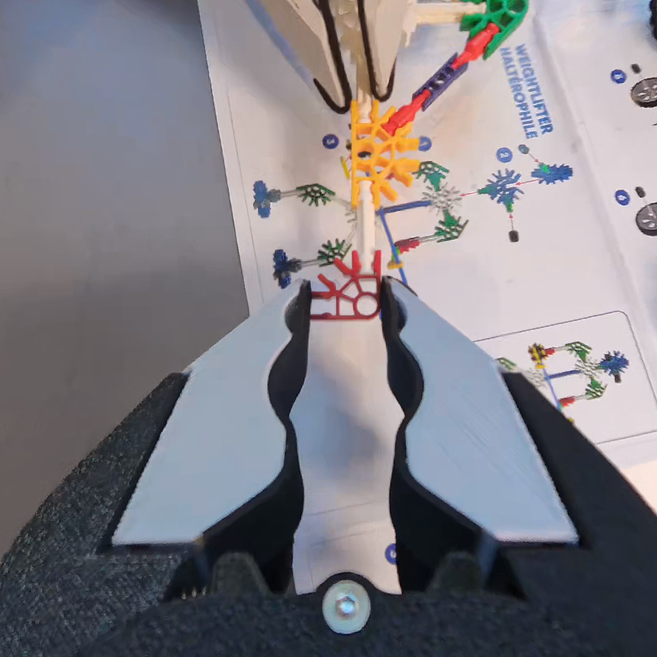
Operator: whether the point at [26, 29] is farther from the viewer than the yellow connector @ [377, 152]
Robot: Yep.
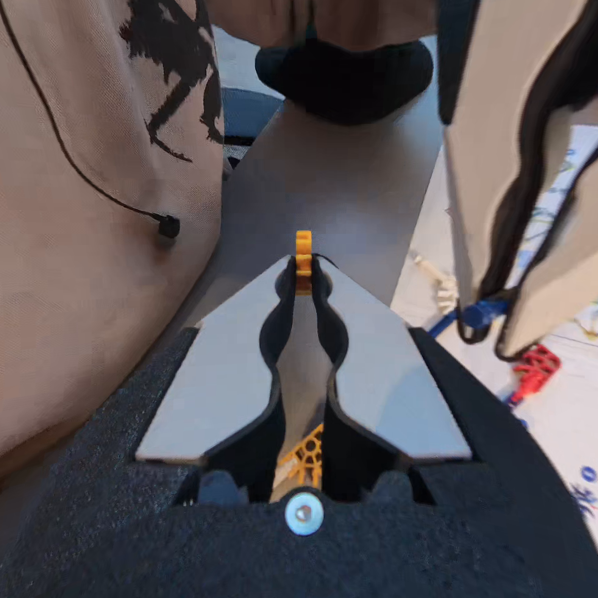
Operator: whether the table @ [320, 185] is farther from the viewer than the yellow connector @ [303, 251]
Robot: Yep.
